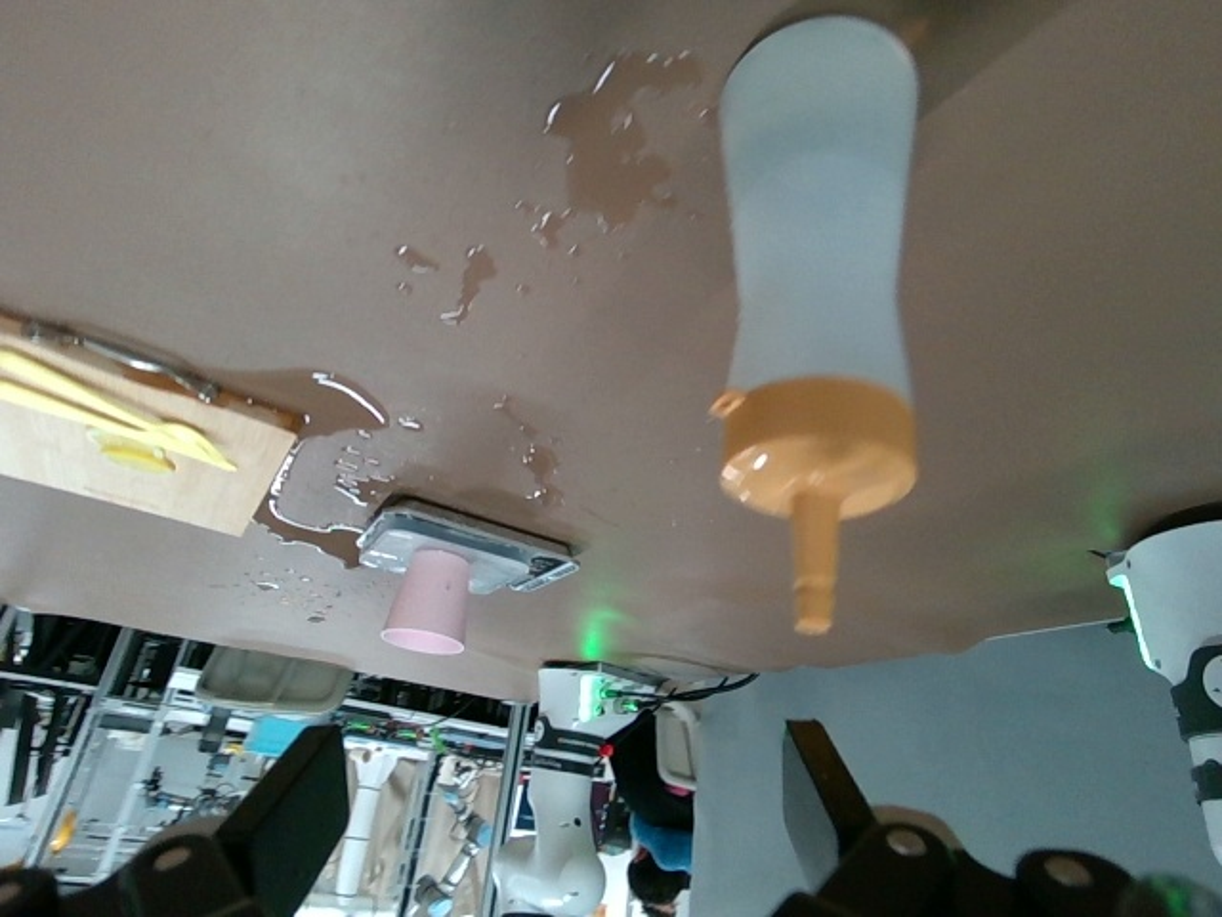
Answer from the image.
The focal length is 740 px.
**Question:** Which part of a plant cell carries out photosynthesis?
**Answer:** The chloroplast

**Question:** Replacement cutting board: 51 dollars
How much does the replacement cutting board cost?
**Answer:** The replacement cutting board costs 51 dollars.

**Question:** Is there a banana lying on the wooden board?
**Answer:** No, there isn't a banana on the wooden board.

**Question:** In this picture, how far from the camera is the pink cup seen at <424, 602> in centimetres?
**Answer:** 66.4 centimetres

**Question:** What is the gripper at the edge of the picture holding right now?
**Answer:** The gripper isn't holding anything; its jaws are open and empty.

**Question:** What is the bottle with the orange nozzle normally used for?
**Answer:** Squeezing out sauces or liquids

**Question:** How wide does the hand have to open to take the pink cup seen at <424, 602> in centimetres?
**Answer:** 6.4 centimetres

